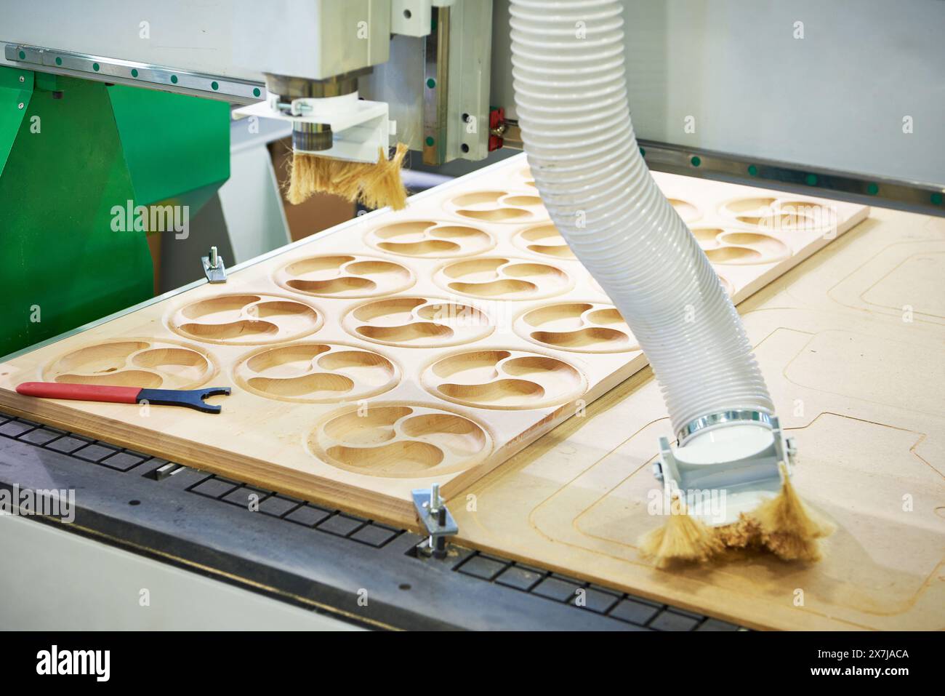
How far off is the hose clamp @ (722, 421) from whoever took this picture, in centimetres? 179.5 cm or so.
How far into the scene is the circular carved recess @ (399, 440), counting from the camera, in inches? Maybe 77.2 in.
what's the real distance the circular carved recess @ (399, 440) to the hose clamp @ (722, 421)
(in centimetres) Approximately 37.9 cm.
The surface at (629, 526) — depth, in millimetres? The camera is 1806 mm from the surface at (629, 526).
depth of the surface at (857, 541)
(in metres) Close to 1.787 m.
